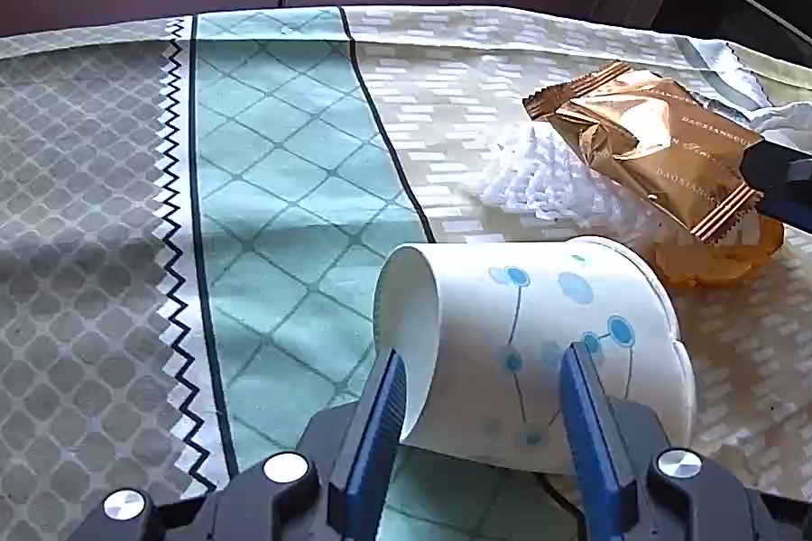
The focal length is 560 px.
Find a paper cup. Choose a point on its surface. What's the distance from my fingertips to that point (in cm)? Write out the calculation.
Where the fingertips would meet: pixel (482, 366), depth ~ 13.1 cm
Paper cup: pixel (484, 324), depth ~ 12.5 cm
Ahead = object depth - fingertip depth = 12.5 - 13.1 = -0.6 cm
Right of the fingertips ~ 0.0 cm
Down from the fingertips ~ -1.2 cm
Distance = sqrt(ahead**2 + right**2 + down**2) = sqrt((-0.6)**2 + 0.0**2 + (-1.2)**2) = 1.3 cm
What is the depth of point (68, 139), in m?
0.182
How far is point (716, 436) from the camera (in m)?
0.179
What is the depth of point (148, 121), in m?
0.204
